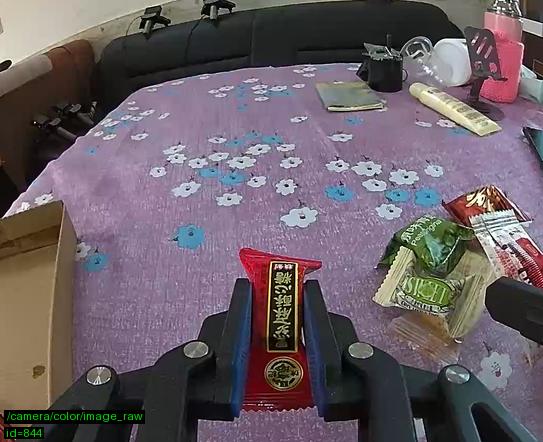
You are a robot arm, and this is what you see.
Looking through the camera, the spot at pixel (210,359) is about 7.7 cm away.
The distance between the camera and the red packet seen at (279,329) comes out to 10.6 cm.
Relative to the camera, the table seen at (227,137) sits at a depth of 36.7 cm.
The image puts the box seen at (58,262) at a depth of 18.0 cm.
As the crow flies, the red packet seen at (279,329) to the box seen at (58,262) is 16.5 cm.
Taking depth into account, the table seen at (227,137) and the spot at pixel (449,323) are 30.9 cm apart.
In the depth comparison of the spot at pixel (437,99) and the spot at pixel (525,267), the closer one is the spot at pixel (525,267).
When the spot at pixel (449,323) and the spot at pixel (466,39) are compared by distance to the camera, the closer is the spot at pixel (449,323).
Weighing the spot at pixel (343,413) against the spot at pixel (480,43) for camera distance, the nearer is the spot at pixel (343,413).
